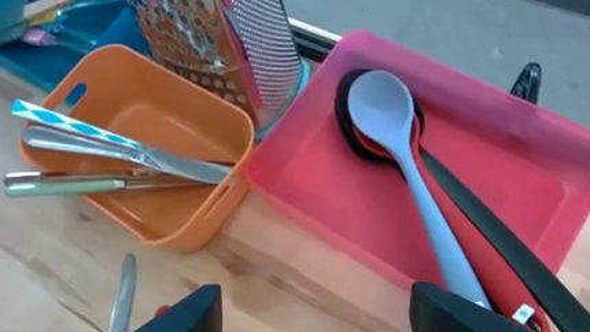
From the lens, the grey spoon @ (409, 166) is about 38 centimeters away.
The gap between the jaw tips and the pink bin @ (560, 180) is about 39 centimeters.
The grey spoon @ (409, 166) is positioned to the gripper's right.
